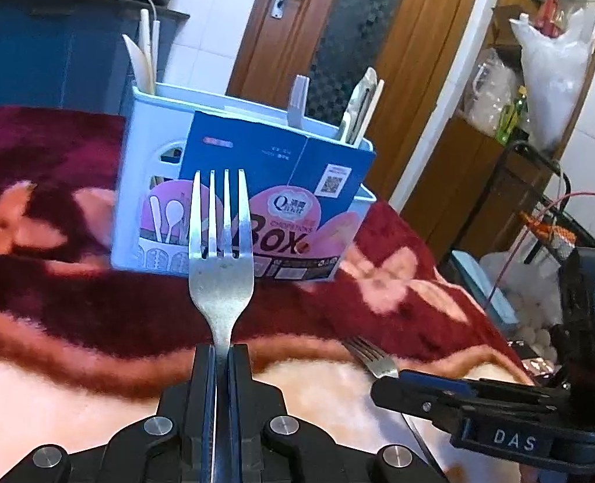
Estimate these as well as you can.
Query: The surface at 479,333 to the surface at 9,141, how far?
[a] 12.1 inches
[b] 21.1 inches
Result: b
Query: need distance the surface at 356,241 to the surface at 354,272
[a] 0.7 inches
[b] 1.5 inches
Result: b
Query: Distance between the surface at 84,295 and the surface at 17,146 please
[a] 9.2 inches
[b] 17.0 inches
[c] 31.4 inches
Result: a
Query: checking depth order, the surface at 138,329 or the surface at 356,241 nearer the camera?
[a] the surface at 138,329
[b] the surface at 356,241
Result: a
